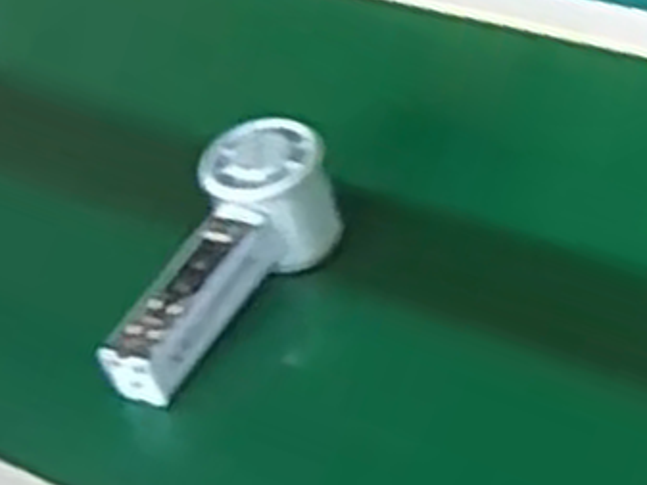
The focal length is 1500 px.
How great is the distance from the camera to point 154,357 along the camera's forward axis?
70.2 centimetres

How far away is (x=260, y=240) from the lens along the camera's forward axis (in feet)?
2.457

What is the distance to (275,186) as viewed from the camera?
29.35 inches

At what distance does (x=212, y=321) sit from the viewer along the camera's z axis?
0.728 m

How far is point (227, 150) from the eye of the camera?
0.751 m

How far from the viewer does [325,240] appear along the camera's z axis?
777 millimetres

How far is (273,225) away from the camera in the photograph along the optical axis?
0.750 metres
